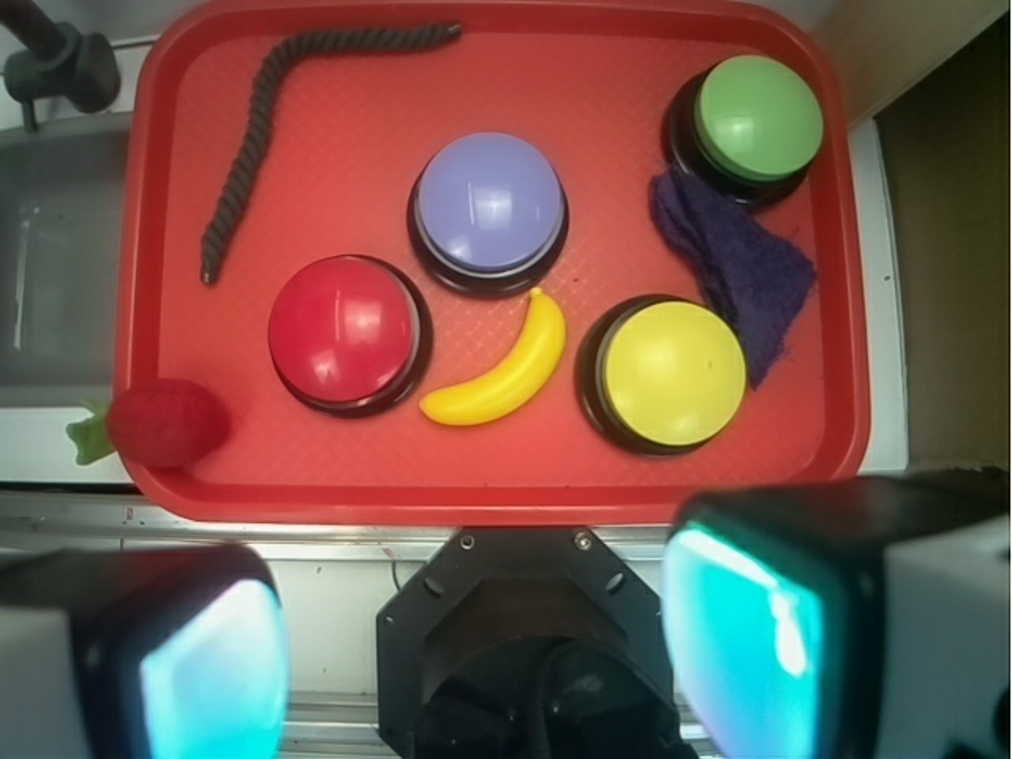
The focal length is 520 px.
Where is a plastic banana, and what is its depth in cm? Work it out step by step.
Pixel: (502, 372)
Endpoints: (449, 426), (562, 313)
Span in pixels = sqrt((562 - 449)**2 + (426 - 313)**2) = 160 px
Real span ~ 8.1 cm
Depth = focal length * real span / span in pixels = 520 * 8.1 / 160 = 26.3 cm
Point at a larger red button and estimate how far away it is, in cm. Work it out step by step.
Pixel: (343, 328)
Endpoints: (313, 265), (384, 406)
Span in pixels = sqrt((384 - 313)**2 + (406 - 265)**2) = 158 px
Real span ~ 7.7 cm
Depth = focal length * real span / span in pixels = 520 * 7.7 / 158 = 25.3 cm
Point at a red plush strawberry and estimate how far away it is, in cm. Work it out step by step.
Pixel: (163, 424)
Endpoints: (108, 423), (228, 423)
Span in pixels = 228 - 108 = 120 px
Real span ~ 5.6 cm
Depth = focal length * real span / span in pixels = 520 * 5.6 / 120 = 24.3 cm
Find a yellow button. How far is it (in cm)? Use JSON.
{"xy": [674, 372], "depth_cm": 24.6}
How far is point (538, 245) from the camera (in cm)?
25.3
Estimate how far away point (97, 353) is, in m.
0.282
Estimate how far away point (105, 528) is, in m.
0.276
